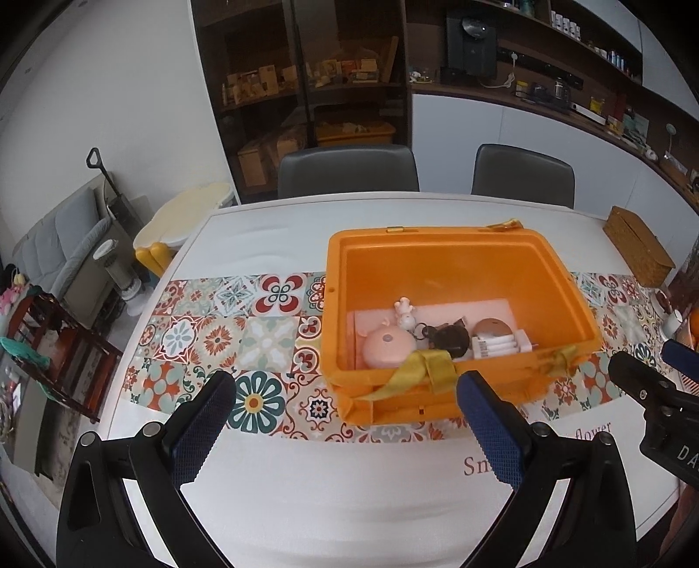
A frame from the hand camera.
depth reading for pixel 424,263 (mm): 334
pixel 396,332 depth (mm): 336
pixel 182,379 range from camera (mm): 359
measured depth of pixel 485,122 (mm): 817
